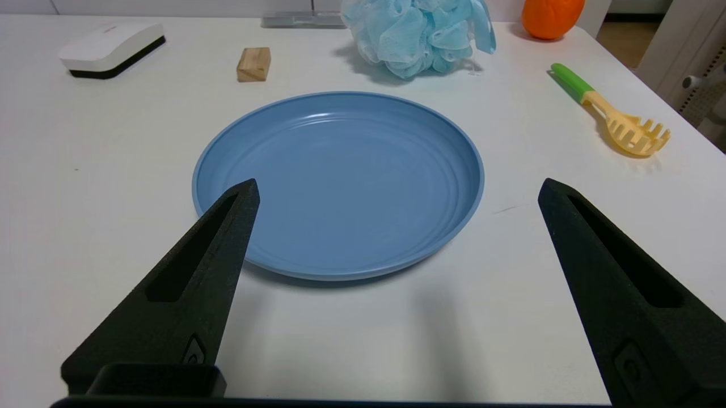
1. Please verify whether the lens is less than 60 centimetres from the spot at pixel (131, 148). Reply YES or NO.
YES
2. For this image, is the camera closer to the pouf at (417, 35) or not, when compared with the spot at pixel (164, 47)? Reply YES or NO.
YES
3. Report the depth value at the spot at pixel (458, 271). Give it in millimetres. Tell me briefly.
The spot at pixel (458, 271) appears at a camera distance of 225 millimetres.
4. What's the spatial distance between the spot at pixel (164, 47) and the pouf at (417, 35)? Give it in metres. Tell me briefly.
The 3D distance between the spot at pixel (164, 47) and the pouf at (417, 35) comes to 0.340 metres.
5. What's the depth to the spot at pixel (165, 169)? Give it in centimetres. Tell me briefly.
The depth of the spot at pixel (165, 169) is 29.7 centimetres.
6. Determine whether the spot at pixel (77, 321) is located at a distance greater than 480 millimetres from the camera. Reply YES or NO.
NO
